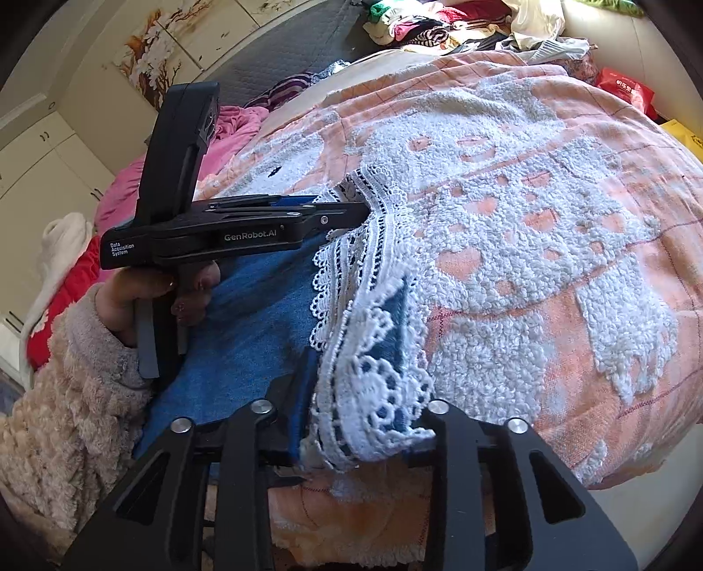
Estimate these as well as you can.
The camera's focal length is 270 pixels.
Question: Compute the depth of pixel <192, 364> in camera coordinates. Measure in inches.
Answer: 7.4 inches.

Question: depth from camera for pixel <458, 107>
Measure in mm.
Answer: 214 millimeters.

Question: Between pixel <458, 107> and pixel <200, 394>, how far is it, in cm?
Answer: 35.0 centimeters.

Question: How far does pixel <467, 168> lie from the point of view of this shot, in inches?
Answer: 6.6 inches.

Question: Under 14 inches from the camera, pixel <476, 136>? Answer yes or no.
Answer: Yes.

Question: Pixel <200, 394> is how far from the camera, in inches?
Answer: 6.7 inches.

